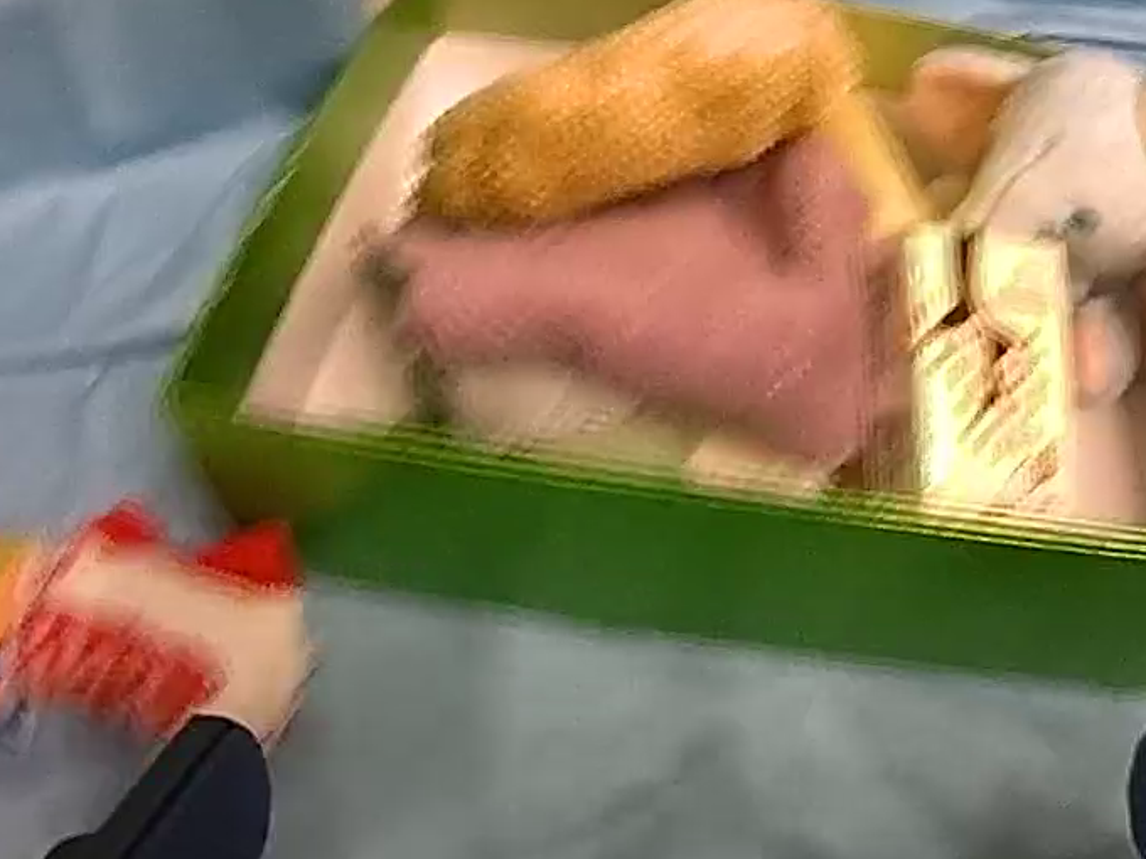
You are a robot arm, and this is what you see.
To place the white plush at pixel (1114, 191) at the striped soft toy, the robot would have to move it horizontally to the left in the image.
Carrying the white plush at pixel (1114, 191) to the green box at pixel (794, 570) means a horizontal move to the left in the frame.
In this photo, the way the pink cloth at pixel (659, 300) must go, left or right, to reach the striped soft toy is left.
The pink cloth at pixel (659, 300) is the target; the vertical direction the green box at pixel (794, 570) needs to travel in the image is up.
Compared with the tan plush at pixel (642, 115), the white plush at pixel (1114, 191) sits to the right in the photo.
